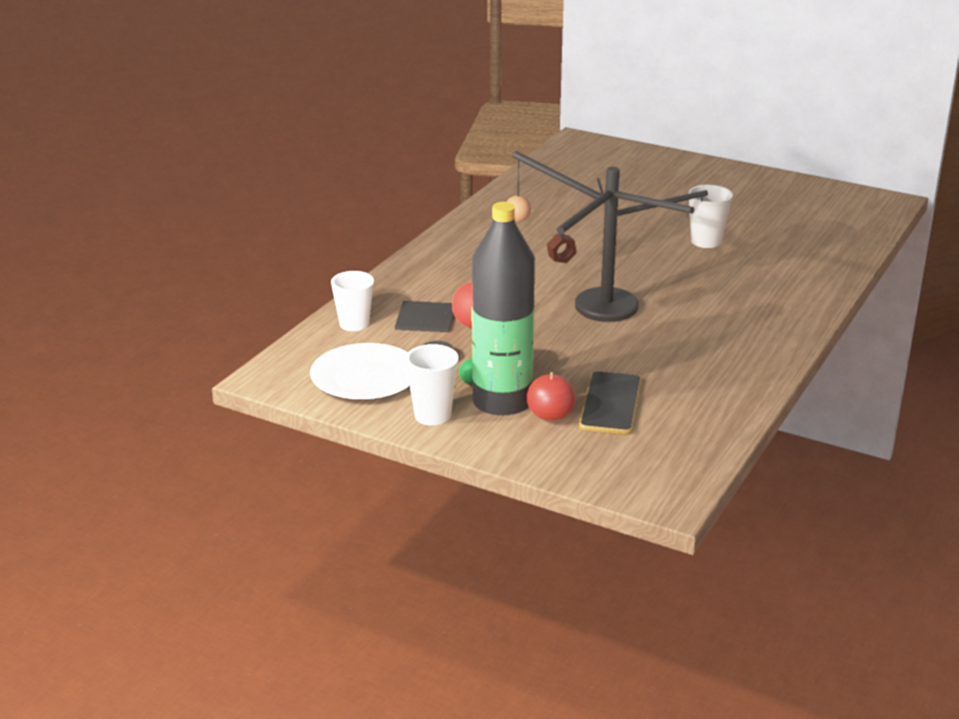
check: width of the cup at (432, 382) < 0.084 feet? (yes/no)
No.
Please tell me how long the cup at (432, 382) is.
0.4 feet.
